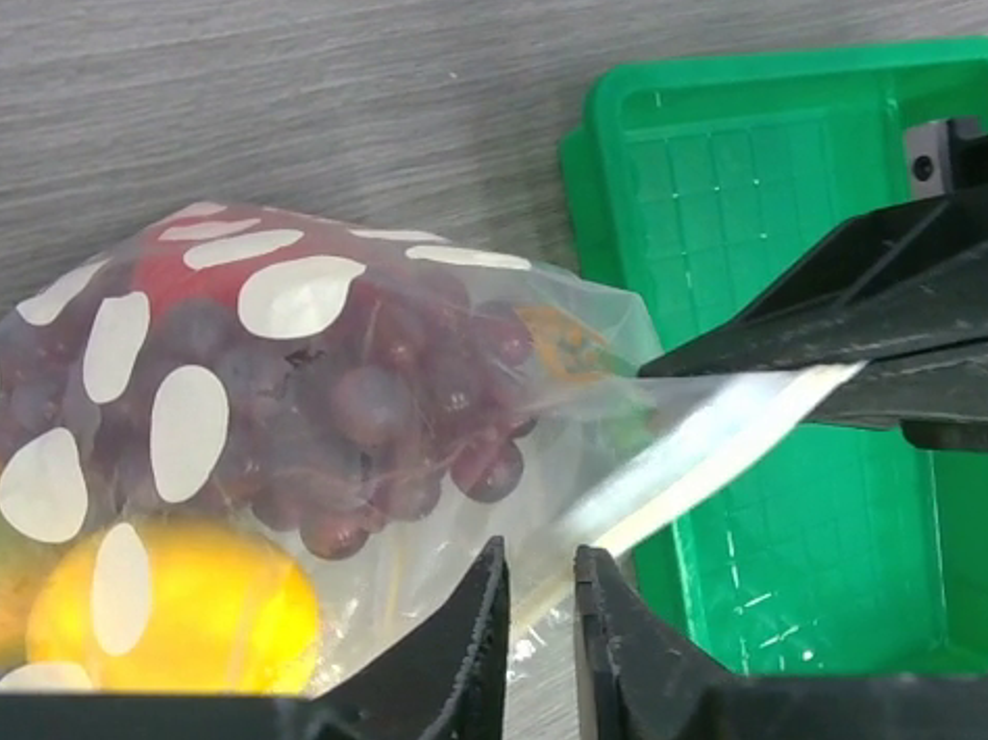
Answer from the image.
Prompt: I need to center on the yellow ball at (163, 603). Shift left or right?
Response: left

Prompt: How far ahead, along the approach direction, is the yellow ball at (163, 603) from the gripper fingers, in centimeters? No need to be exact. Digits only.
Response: 2

